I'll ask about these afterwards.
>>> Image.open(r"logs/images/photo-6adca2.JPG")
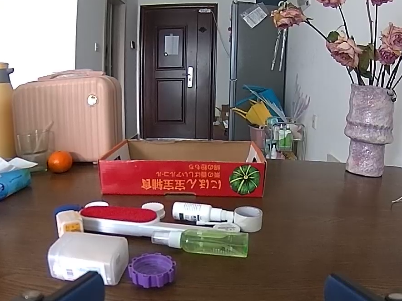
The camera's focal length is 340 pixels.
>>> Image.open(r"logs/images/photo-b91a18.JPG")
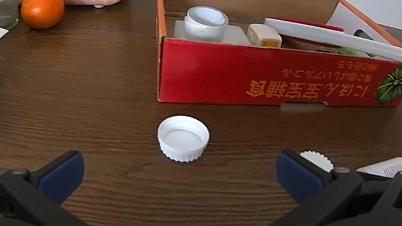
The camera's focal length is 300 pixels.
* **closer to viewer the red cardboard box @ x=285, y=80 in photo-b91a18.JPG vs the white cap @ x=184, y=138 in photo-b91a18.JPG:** the white cap
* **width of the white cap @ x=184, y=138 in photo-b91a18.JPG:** 4.3 cm
